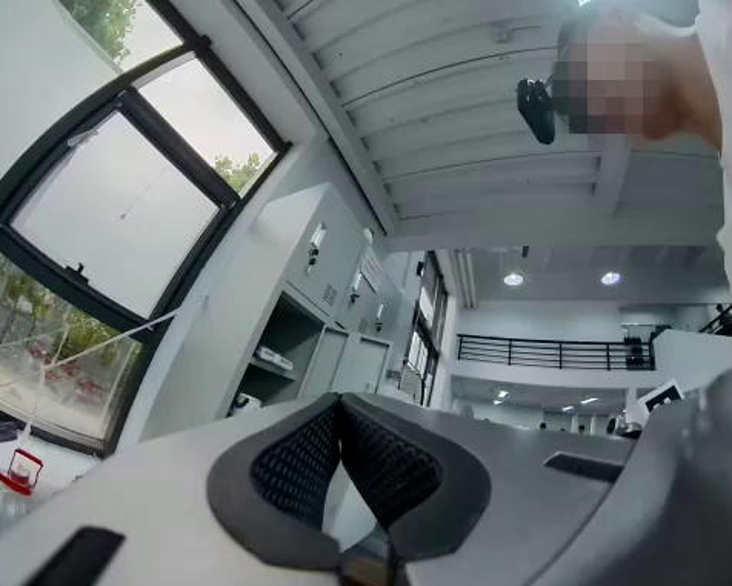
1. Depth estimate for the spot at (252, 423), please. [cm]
about 7.3 cm
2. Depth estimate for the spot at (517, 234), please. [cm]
about 180.0 cm
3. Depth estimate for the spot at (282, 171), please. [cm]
about 122.8 cm
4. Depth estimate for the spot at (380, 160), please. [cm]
about 182.4 cm
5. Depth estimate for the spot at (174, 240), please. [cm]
about 88.8 cm
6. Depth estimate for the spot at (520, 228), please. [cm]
about 180.6 cm
